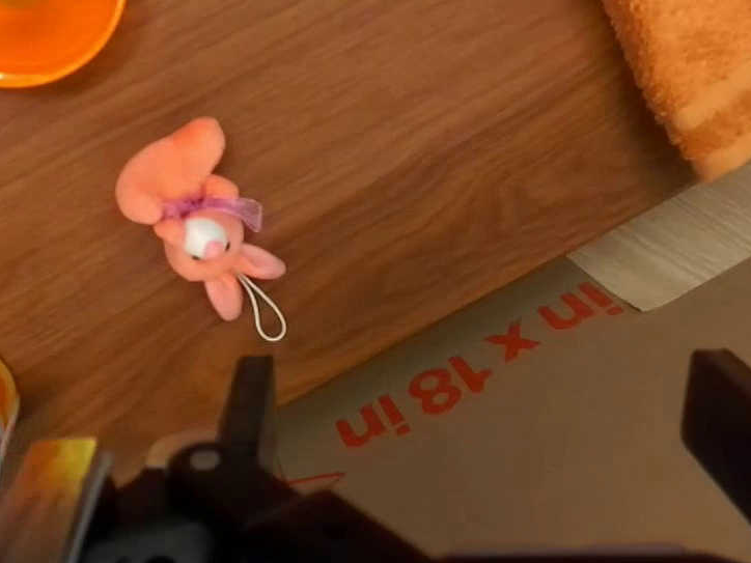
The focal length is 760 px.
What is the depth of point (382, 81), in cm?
34.7
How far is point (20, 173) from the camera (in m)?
0.326
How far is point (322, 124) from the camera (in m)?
0.348
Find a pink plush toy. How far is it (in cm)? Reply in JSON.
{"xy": [174, 196], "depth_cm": 31.9}
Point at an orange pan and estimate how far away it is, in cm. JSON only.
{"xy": [8, 17], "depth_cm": 30.1}
